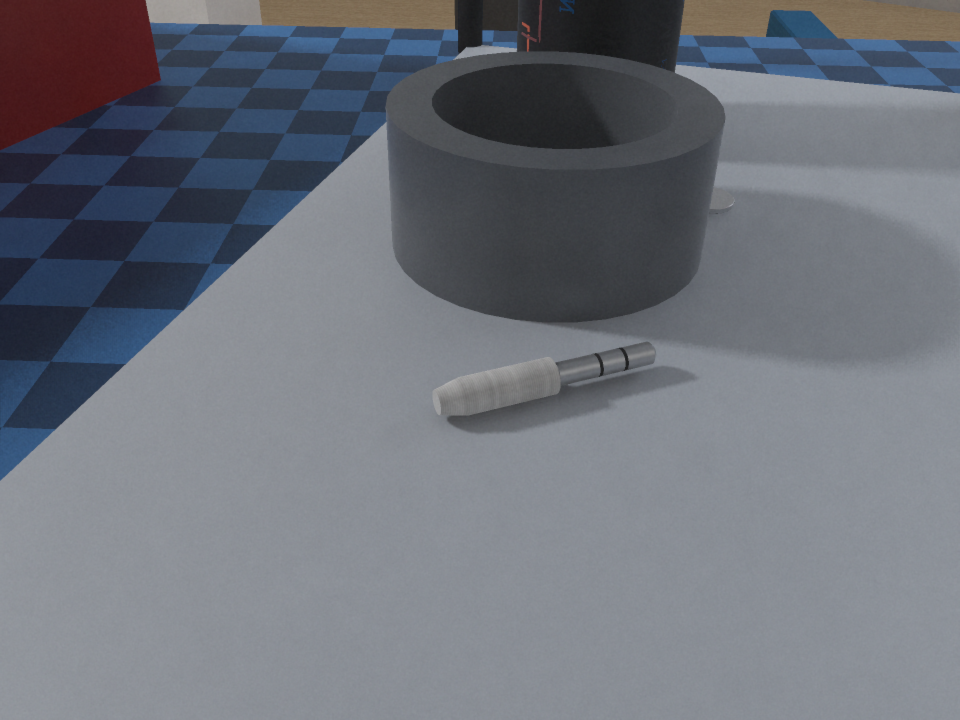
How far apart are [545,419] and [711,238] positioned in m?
0.118

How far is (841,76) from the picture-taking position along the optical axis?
502 mm

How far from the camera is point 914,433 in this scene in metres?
0.227

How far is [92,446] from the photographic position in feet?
0.719

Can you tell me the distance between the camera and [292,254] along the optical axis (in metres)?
0.298

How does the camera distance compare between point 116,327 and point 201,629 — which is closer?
point 201,629

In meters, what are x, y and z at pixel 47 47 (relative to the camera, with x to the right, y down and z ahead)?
(-0.197, -0.143, 0.413)

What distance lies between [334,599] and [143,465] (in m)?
0.064

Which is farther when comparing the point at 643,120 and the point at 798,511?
the point at 643,120

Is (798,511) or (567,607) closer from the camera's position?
(567,607)

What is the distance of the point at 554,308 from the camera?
264 millimetres

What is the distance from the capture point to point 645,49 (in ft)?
1.140

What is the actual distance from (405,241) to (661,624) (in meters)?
0.149

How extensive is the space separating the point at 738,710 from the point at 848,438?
0.088 meters

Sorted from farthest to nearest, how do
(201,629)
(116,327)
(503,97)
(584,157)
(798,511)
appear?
(503,97), (116,327), (584,157), (798,511), (201,629)

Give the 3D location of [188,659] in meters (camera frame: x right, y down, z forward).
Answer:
(-0.055, 0.056, 0.170)

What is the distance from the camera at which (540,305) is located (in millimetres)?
263

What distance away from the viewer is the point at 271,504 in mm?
204

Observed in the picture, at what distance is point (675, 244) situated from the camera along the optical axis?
0.267 metres

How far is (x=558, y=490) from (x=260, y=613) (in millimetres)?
71

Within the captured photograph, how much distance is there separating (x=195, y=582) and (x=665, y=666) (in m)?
0.095

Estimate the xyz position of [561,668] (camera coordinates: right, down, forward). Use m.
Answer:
(0.015, 0.058, 0.169)

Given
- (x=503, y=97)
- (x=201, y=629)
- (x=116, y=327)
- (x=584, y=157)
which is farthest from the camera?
(x=503, y=97)
